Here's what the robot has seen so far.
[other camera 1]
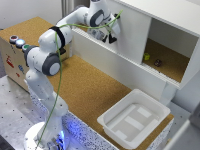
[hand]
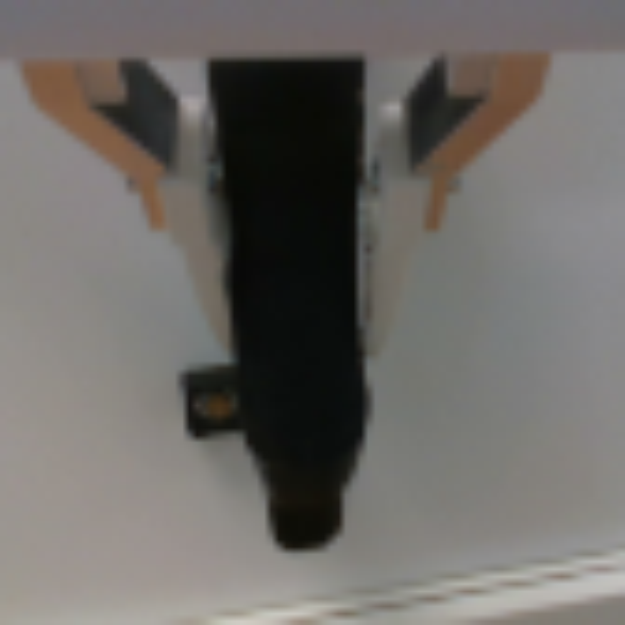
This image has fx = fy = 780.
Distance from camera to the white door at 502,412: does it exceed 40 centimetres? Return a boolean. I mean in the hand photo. false
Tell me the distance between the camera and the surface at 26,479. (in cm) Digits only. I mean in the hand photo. 23.9
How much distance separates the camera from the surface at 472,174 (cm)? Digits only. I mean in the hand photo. 23.7
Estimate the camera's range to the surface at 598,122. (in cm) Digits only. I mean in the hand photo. 24.4
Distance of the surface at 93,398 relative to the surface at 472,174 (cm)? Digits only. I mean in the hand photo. 13.1
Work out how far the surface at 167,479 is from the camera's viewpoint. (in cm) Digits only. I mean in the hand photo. 25.0
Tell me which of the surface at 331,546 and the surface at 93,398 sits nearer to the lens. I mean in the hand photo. surface at 93,398
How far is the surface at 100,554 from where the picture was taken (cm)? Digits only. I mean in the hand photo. 25.6
